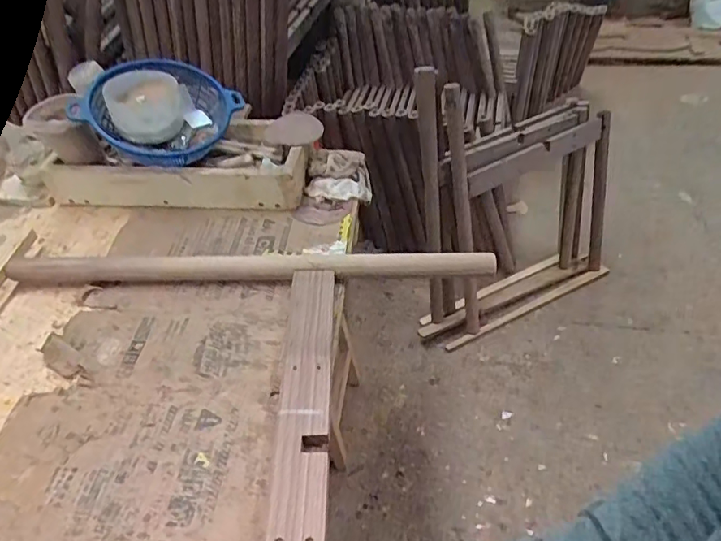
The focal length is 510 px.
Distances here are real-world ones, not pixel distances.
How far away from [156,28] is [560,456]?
5.349 ft

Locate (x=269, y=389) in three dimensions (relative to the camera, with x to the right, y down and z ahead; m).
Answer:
(-0.124, 0.161, 0.697)

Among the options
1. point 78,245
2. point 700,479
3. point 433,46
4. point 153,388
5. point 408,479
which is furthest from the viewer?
point 433,46

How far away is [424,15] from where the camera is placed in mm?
1661

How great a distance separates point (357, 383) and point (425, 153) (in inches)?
27.82

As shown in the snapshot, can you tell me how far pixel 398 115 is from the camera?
1.561m

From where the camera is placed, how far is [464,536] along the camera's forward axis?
1294mm

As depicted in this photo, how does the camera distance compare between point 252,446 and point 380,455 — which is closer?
point 252,446

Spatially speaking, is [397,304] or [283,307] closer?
[283,307]

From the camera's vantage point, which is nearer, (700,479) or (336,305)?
(700,479)

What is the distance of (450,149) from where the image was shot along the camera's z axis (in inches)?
54.95

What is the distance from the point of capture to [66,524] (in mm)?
580

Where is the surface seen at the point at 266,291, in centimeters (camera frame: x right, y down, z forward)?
(-15.0, 3.3, 82.2)

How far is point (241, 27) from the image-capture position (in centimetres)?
142.0

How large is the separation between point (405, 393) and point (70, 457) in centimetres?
107.7

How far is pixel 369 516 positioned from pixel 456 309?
28.41 inches

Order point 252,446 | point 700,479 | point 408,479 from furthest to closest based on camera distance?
point 408,479 > point 252,446 > point 700,479

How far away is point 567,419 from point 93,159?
1.387 meters

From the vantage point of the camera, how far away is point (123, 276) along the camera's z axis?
2.708ft

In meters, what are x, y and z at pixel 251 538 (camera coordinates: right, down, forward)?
(-0.120, 0.295, 0.567)

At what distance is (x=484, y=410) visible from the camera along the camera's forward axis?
1.534m

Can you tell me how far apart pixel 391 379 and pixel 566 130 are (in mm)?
895

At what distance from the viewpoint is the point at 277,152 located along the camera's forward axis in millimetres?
1018
